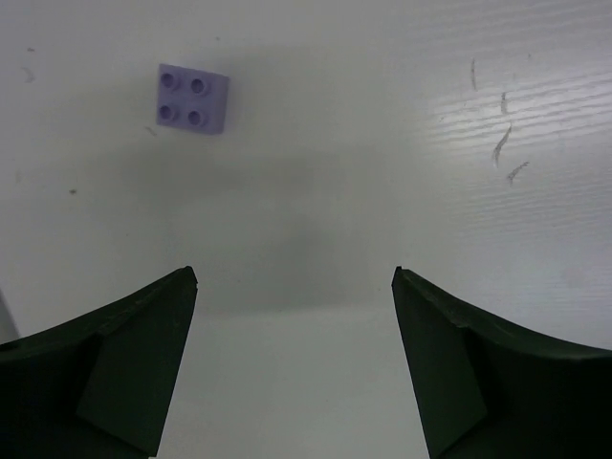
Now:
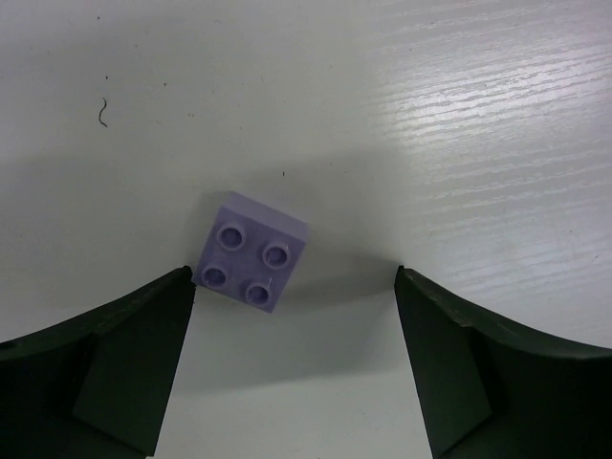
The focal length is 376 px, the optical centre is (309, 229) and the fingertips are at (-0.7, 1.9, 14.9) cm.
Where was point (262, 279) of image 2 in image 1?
[193, 105]
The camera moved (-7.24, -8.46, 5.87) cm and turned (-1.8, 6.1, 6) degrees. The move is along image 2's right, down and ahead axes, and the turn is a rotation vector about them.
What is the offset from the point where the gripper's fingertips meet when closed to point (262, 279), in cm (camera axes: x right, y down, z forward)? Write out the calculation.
In image 1: (193, 105)
Lens distortion: small
With the camera's turn undone = (193, 105) rotated by (1.8, -6.1, -6) degrees = (132, 102)
Disparity in y = 102 - 279 = -177 px
Pixels from centre = 102 - 229 = -127 px
Depth = (focal length * move down - pixels from centre * move ahead) / disparity = (376 * (-8.46) - (-127) * 5.87) / (-177) = (-3180.96 - (-745.49)) / (-177) = -2435.47 / (-177) = 13.8 cm
Right of the camera = (x - centre x) * depth / focal length = (262 - 309) * 13.8 / 376 = -1.7 cm
Down from the camera = (y - centre y) * depth / focal length = (279 - 229) * 13.8 / 376 = 1.8 cm
From the fingertips = (right, down, depth) - fingertips = (-1.7, 1.8, 13.8) - (-0.7, 1.9, 14.9) = (-1.0, -0.1, -1.1) cm
Between the fingers? yes
